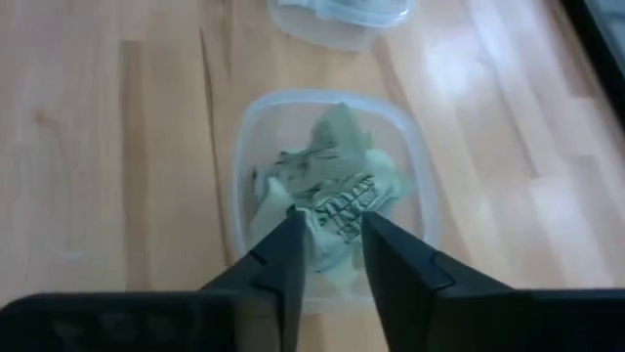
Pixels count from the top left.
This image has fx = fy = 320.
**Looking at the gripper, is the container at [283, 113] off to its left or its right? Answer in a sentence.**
The container at [283, 113] is positioned to the gripper's left.

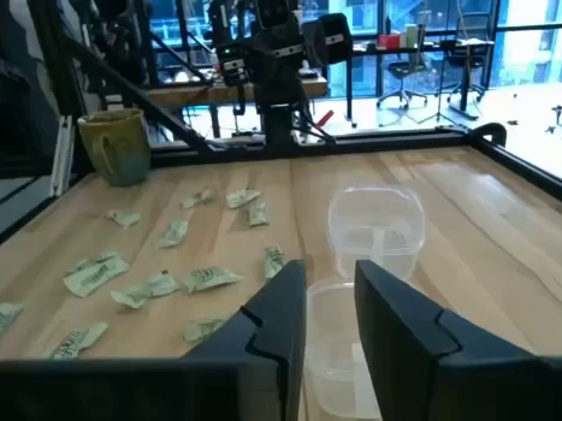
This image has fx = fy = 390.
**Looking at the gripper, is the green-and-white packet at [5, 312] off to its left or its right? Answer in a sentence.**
The green-and-white packet at [5, 312] is positioned to the gripper's left.

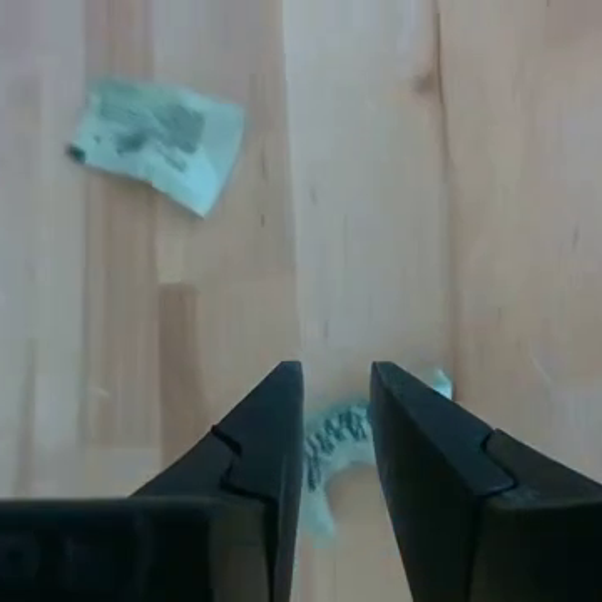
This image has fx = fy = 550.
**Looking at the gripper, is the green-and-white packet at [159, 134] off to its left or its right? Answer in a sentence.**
The green-and-white packet at [159, 134] is positioned to the gripper's left.

